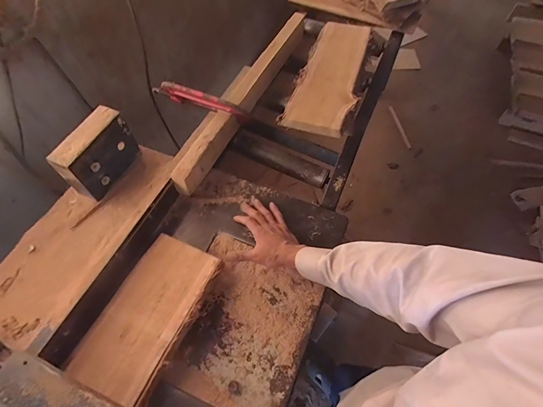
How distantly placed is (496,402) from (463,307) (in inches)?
4.17

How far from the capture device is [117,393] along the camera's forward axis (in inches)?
20.79

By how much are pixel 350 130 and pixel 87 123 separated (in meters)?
0.67

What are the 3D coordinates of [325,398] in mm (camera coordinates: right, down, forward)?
(233, 840, 1358)

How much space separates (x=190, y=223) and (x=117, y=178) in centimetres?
24.5

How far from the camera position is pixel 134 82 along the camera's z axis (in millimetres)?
1340

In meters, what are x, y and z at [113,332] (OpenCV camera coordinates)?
(-0.295, 0.242, 0.592)

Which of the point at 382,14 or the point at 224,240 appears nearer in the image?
the point at 224,240

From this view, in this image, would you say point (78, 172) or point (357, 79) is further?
point (357, 79)

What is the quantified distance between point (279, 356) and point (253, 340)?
0.06m

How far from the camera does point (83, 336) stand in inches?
23.23

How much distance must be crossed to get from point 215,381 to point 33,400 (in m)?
0.28

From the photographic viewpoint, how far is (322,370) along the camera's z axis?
1396 millimetres

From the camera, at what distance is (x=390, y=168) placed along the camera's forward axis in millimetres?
2021

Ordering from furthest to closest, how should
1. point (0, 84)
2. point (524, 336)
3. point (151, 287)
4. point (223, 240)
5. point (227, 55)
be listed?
1. point (227, 55)
2. point (0, 84)
3. point (223, 240)
4. point (151, 287)
5. point (524, 336)

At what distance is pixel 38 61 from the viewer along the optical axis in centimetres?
88.1

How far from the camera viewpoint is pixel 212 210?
0.77m

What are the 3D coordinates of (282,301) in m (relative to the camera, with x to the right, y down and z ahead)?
(0.023, 0.210, 0.674)

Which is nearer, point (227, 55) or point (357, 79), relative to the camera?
point (357, 79)

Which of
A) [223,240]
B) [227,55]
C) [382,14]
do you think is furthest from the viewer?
[227,55]

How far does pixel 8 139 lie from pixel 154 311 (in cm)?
68.8

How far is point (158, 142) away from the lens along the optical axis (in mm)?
1595

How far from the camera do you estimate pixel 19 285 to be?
2.260 feet
